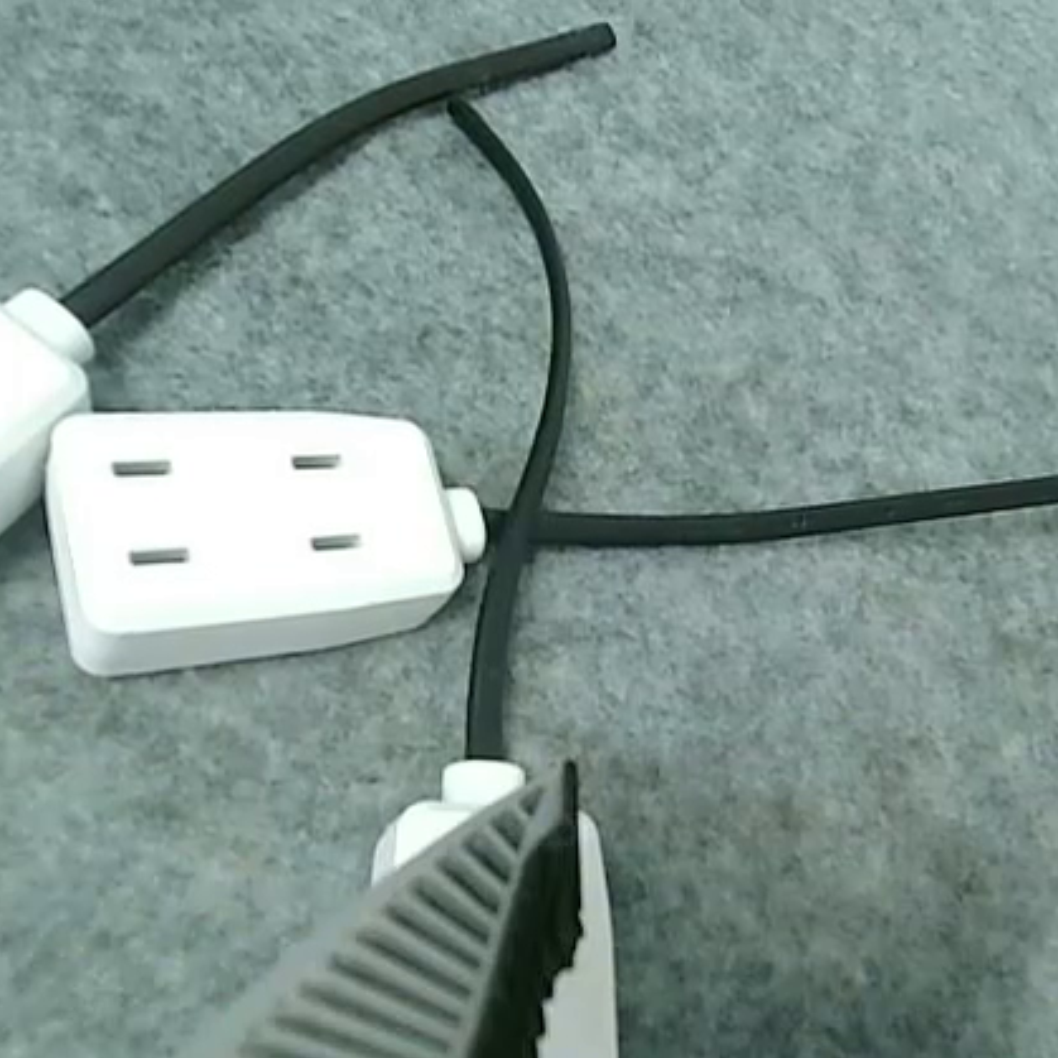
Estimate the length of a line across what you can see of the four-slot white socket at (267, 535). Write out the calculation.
Physical size: about 3.3 cm
Opposite edges: (255, 412), (279, 655)
Size in the image = sqrt((279 - 255)^2 + (655 - 412)^2) = 244 px
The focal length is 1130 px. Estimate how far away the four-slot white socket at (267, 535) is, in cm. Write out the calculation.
Distance = focal length * physical size / size in the image = 1130 * 3.3 / 244 = 15.3 cm
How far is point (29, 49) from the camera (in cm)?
17.9
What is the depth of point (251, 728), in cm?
15.8
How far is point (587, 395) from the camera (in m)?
0.201
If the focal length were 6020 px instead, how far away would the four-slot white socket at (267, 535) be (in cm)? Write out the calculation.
Distance = focal length * physical size / size in the image = 6020 * 3.3 / 244 = 81.4 cm
